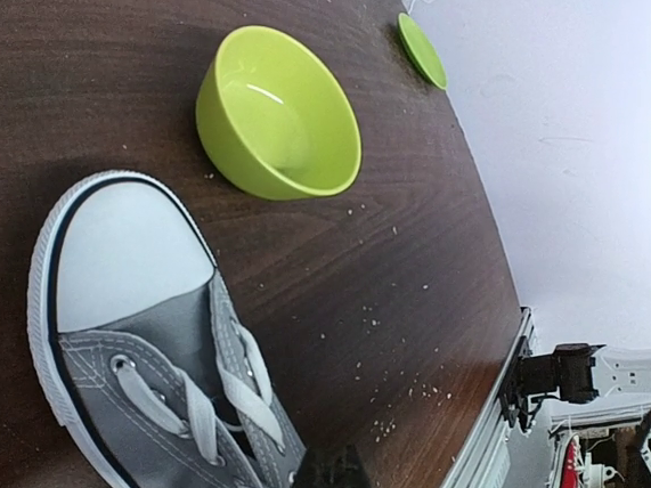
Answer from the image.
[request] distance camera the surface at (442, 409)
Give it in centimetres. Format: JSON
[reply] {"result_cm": 34.5}
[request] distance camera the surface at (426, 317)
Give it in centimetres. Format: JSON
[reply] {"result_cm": 36.4}
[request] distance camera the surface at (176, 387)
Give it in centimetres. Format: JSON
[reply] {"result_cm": 11.5}
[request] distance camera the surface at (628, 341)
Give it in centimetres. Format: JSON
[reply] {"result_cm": 57.6}
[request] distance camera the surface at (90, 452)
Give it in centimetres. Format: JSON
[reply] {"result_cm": 10.5}
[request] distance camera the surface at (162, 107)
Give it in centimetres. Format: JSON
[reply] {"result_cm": 20.0}
